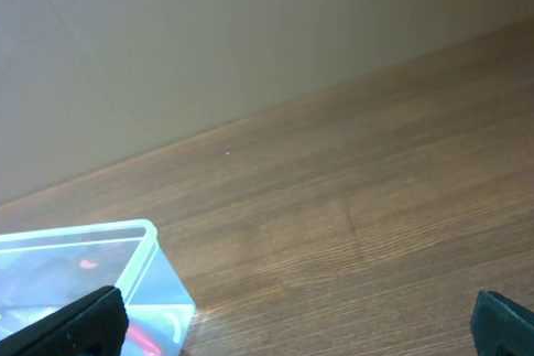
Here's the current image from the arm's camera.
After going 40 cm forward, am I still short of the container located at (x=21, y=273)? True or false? False.
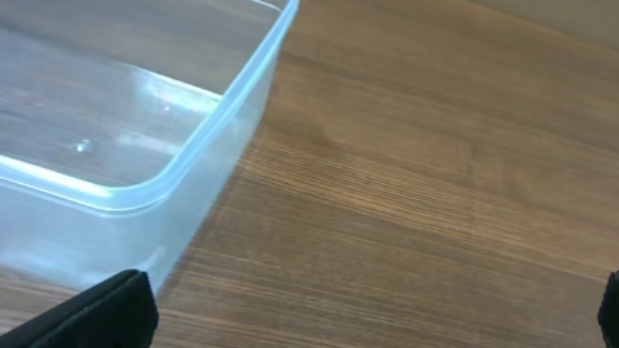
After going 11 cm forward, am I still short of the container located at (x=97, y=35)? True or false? True.
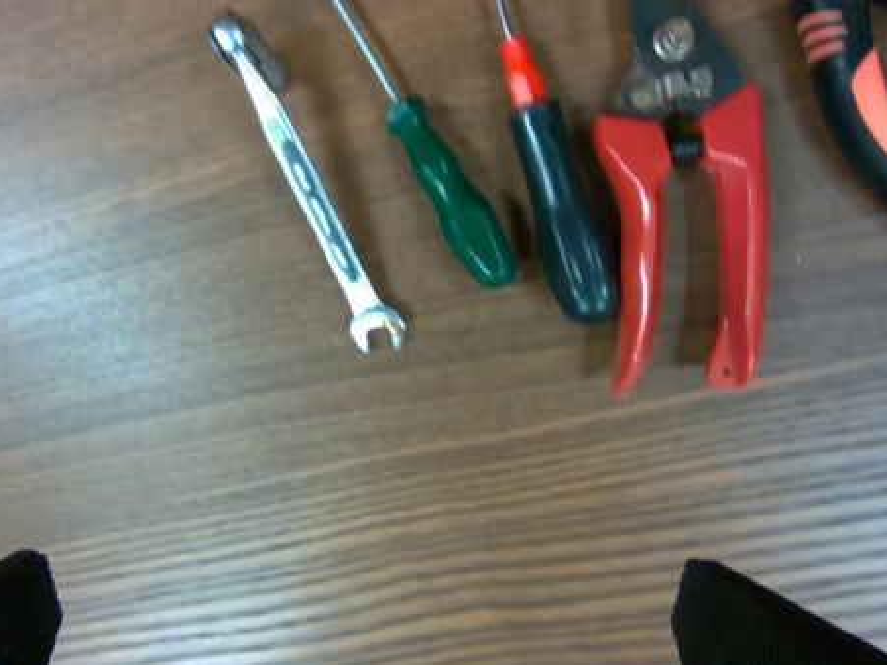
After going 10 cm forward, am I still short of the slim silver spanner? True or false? True.
